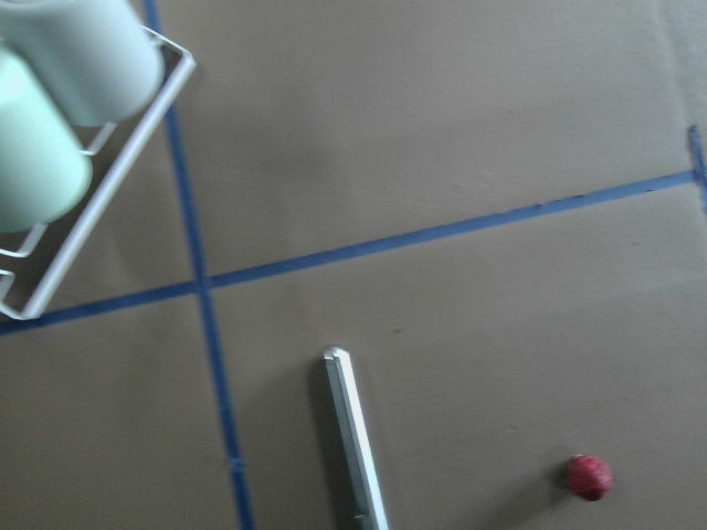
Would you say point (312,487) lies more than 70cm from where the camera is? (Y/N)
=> N
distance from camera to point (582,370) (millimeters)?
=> 393mm
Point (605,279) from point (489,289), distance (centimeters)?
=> 9.2cm
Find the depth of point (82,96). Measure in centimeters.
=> 28.4cm
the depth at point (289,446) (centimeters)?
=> 37.6cm
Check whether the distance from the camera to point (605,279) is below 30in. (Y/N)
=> Y
